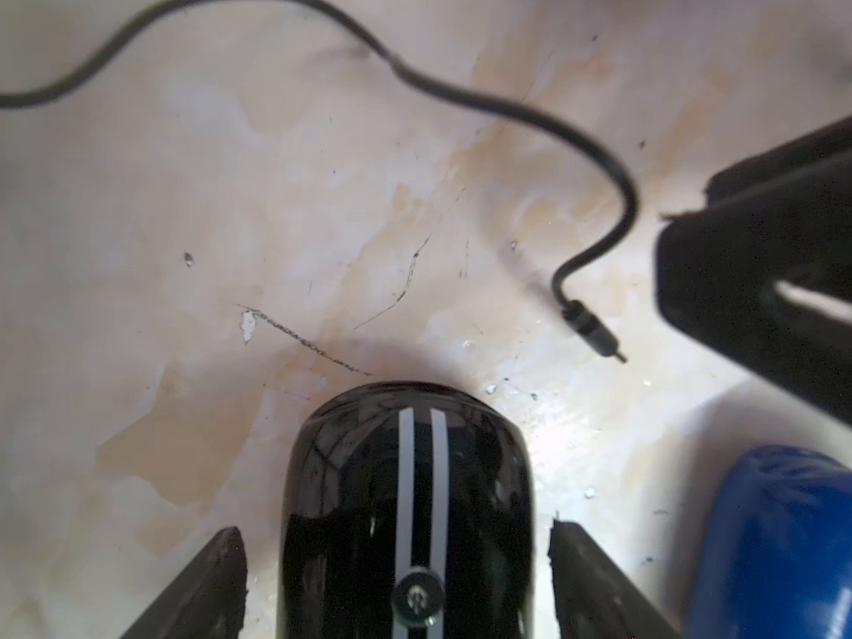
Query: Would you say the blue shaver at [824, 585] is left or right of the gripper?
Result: right
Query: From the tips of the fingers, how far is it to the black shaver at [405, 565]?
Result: approx. 1.1 centimeters
